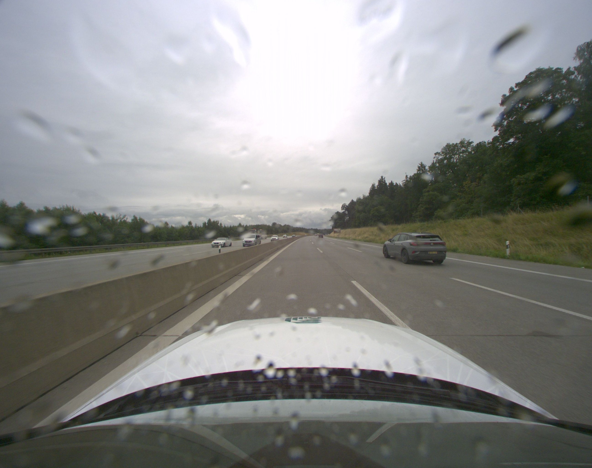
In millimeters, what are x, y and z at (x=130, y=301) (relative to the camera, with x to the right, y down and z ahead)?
(-2616, 1047, 3415)

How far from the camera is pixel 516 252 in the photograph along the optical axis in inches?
640

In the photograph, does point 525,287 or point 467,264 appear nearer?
point 525,287

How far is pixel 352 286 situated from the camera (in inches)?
254

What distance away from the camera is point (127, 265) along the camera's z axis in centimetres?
1322

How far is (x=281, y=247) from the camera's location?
25.8 metres

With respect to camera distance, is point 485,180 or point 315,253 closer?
point 315,253

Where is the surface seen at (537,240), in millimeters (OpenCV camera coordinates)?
(17337, 551, 16162)

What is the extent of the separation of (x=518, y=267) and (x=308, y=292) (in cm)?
980

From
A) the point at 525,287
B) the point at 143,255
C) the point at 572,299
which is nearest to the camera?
the point at 572,299

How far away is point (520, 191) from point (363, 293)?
3268 cm

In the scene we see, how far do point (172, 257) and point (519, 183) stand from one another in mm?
36416

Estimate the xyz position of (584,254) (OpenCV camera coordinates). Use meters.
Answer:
(16.38, 1.22, 12.75)

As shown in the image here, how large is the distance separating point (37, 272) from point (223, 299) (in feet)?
40.8

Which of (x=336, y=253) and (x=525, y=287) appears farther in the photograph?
(x=336, y=253)

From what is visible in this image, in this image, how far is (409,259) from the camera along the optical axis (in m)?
10.9

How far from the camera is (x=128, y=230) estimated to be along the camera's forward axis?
6904 centimetres

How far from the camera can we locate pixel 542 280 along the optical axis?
22.9 feet

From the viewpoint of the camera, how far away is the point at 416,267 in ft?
32.3

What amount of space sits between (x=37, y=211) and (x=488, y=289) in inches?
3082

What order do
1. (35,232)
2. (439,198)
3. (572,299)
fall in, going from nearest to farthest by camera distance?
(572,299)
(439,198)
(35,232)

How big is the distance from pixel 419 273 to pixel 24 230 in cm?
6781

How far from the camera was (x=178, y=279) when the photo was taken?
4741mm
